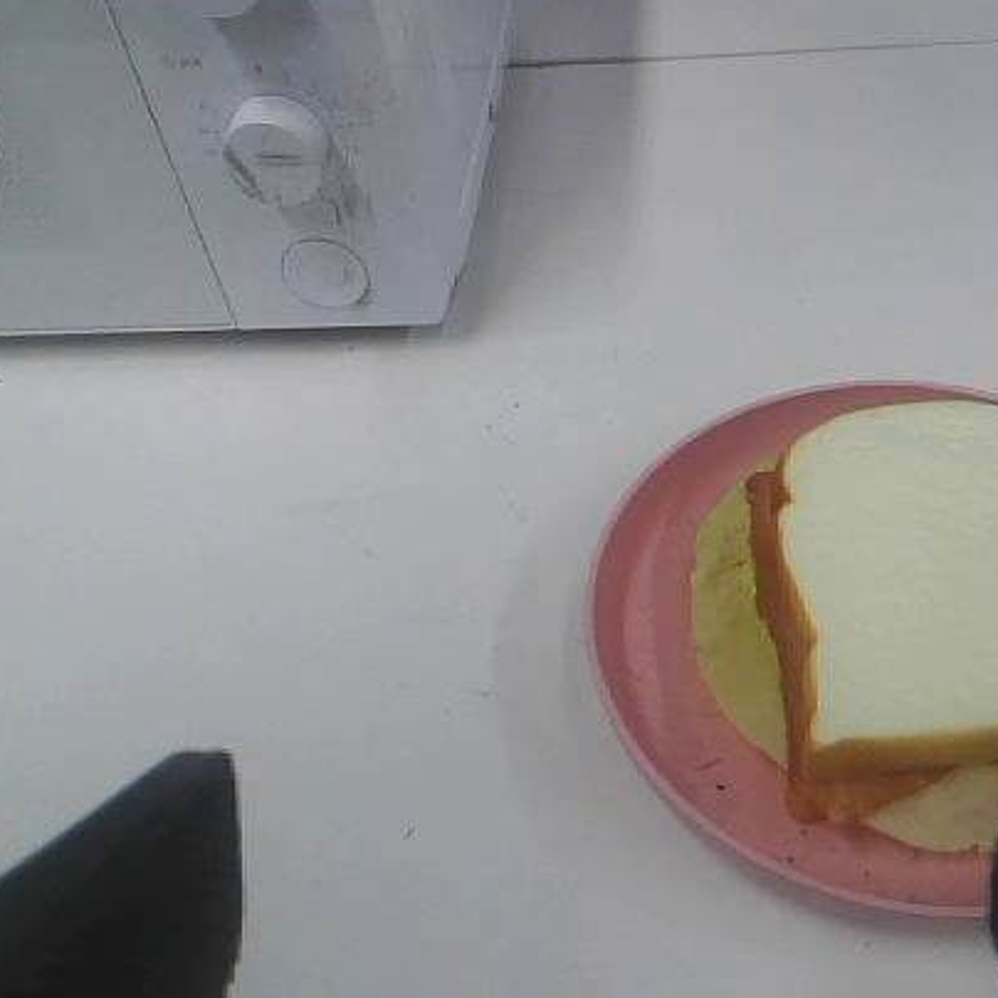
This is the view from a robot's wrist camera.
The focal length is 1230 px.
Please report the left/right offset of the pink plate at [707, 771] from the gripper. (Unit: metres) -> Best guess: 0.034 meters to the right.
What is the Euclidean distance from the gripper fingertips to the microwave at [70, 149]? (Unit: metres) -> The microwave is 0.444 meters away.
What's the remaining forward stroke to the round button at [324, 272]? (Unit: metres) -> The round button at [324, 272] is 0.414 meters ahead.
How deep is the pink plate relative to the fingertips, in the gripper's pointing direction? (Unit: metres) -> About 0.237 meters along the axis.
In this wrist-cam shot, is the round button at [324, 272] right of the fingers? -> no
